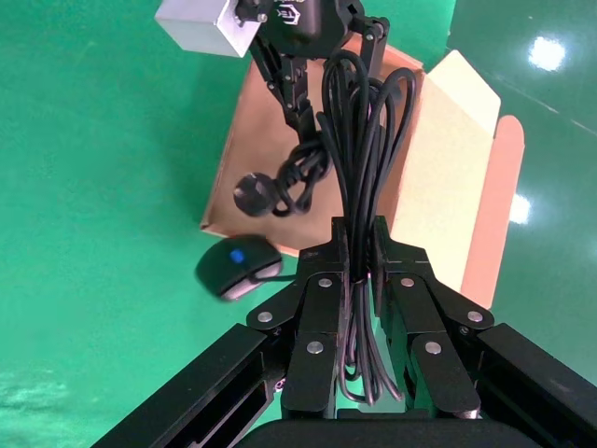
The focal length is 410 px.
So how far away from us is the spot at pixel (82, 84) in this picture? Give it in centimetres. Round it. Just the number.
38
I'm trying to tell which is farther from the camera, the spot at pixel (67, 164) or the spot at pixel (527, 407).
spot at pixel (67, 164)
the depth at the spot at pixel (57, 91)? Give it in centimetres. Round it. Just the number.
37
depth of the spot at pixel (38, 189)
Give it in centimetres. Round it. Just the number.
37
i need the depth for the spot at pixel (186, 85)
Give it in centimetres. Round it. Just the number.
41
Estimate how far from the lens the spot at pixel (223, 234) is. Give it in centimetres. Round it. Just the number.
38
